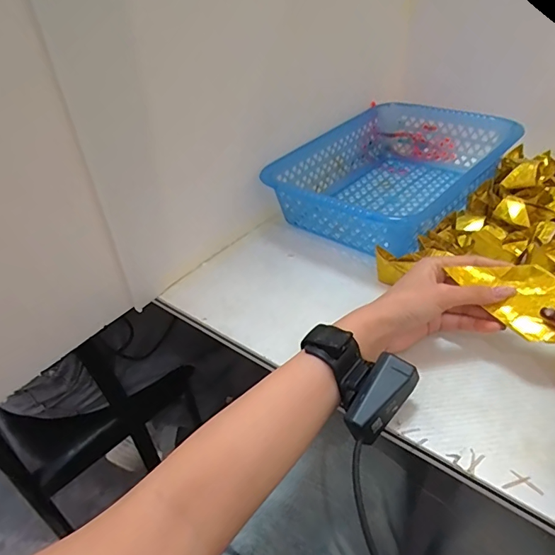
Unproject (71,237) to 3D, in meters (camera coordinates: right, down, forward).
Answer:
(-0.173, -0.033, 0.372)

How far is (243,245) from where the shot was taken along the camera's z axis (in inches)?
23.86

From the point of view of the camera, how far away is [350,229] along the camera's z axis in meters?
0.540

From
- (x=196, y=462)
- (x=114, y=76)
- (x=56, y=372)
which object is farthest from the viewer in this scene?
(x=56, y=372)

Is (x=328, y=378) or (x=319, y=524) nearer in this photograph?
(x=328, y=378)

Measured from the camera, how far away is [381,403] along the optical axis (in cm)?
34.5

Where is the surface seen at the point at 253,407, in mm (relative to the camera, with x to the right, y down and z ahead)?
(-18, 96, 330)

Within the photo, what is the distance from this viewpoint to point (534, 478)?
0.323m

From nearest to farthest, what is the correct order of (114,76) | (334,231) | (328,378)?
1. (328,378)
2. (114,76)
3. (334,231)

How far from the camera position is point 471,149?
682 mm

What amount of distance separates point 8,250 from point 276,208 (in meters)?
0.404

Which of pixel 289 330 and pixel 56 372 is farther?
pixel 56 372

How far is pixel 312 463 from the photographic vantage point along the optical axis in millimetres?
442

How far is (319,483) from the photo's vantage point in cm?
42.6

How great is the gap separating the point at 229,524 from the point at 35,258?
244 millimetres

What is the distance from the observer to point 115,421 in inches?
30.57

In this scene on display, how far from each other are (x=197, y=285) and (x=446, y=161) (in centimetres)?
45.8

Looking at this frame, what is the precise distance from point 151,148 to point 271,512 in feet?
1.399

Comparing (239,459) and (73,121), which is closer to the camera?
(239,459)

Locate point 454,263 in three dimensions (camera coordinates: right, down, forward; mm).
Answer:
(166, -13, 418)

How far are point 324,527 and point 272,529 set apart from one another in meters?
0.049

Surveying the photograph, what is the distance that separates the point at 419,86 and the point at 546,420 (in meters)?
0.670

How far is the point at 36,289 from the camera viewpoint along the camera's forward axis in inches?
14.97
